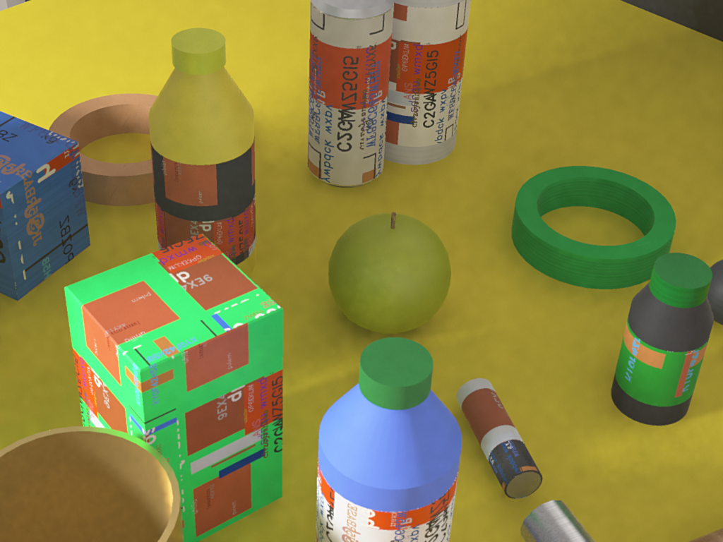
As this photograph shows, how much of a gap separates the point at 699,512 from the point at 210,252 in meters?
0.283

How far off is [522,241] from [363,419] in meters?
0.310

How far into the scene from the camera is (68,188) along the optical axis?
74.6 centimetres

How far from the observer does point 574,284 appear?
0.776m

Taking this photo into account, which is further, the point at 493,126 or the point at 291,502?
the point at 493,126

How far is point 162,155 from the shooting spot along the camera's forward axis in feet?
2.316

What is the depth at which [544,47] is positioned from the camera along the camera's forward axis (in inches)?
40.23

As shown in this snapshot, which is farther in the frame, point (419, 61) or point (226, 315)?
point (419, 61)

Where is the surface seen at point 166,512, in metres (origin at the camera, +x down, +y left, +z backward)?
(0.105, 0.084, -0.537)

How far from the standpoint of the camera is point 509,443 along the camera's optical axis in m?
0.638

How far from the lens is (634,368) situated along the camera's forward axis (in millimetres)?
667

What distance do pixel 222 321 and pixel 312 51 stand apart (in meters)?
0.305

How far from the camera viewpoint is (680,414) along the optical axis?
68.3 centimetres

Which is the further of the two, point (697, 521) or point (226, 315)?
point (697, 521)

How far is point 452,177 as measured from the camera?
866 millimetres

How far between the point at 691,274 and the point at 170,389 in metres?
0.279

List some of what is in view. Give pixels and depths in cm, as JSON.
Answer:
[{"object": "bottle", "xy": [388, 453], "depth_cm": 50.7}]

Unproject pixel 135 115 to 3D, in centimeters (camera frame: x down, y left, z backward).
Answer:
(-11.1, 16.2, -88.4)
